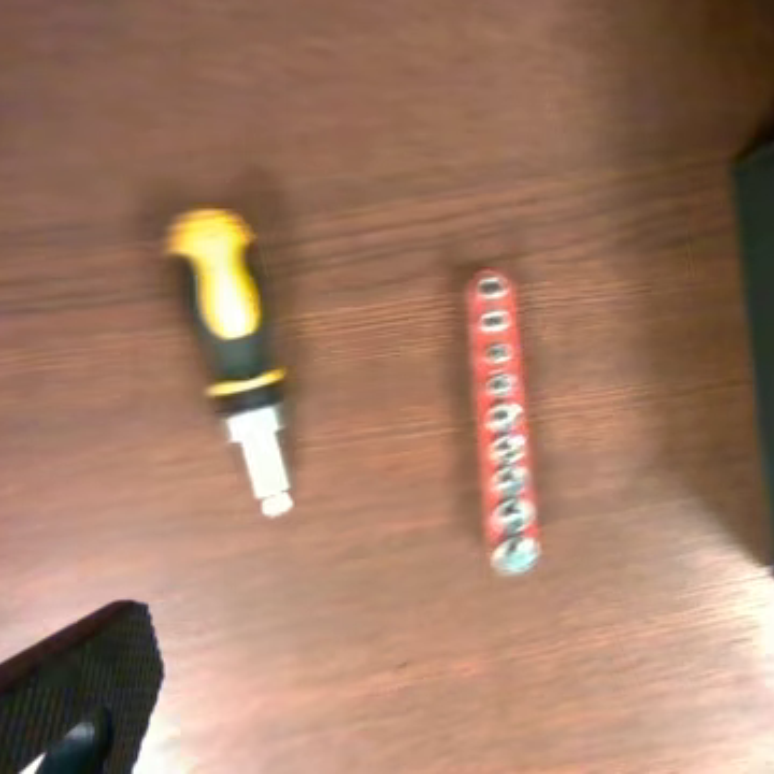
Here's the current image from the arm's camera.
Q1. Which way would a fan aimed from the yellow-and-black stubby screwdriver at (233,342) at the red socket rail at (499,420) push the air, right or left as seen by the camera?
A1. Right.

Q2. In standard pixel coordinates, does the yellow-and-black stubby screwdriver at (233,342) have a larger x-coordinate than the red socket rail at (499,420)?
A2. No.

